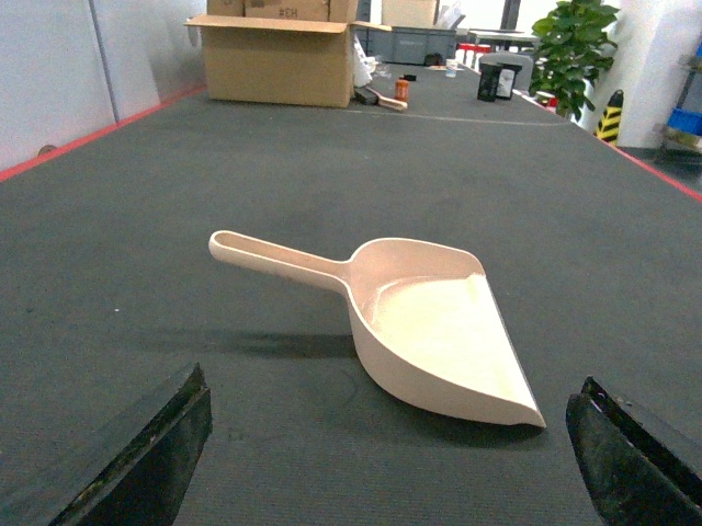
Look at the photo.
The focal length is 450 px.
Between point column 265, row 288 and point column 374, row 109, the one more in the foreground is point column 265, row 288.
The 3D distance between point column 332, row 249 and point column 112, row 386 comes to 312 millimetres.
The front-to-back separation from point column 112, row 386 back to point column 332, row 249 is 235 millimetres.
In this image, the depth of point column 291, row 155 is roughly 1017 millimetres.
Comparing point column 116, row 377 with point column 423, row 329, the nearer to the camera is point column 116, row 377.
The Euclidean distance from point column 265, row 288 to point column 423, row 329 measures 183 millimetres.
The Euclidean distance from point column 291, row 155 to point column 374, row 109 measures 676 millimetres.
